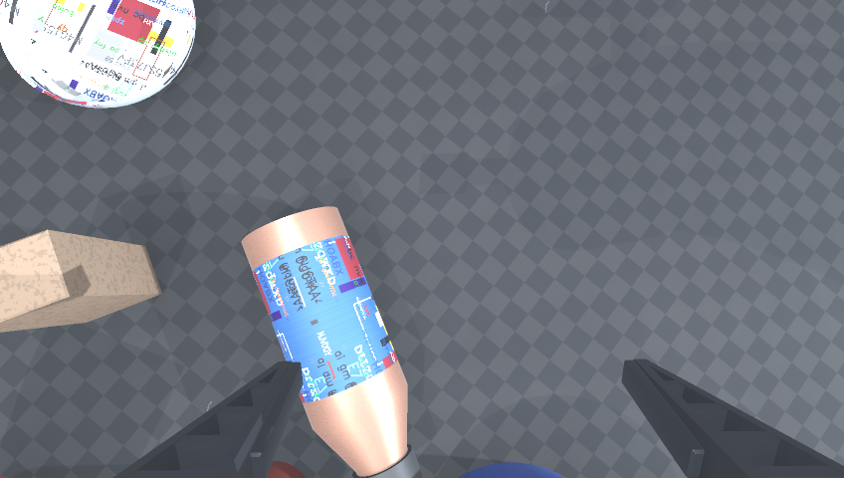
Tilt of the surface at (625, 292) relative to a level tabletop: 0 degrees
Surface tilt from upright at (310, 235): 66 degrees
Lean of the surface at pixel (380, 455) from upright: 65 degrees
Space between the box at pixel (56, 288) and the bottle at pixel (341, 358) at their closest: 5.4 centimeters
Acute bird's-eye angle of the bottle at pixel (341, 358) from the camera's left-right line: 68 degrees
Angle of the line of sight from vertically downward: 7 degrees
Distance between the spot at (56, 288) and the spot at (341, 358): 11.0 centimeters
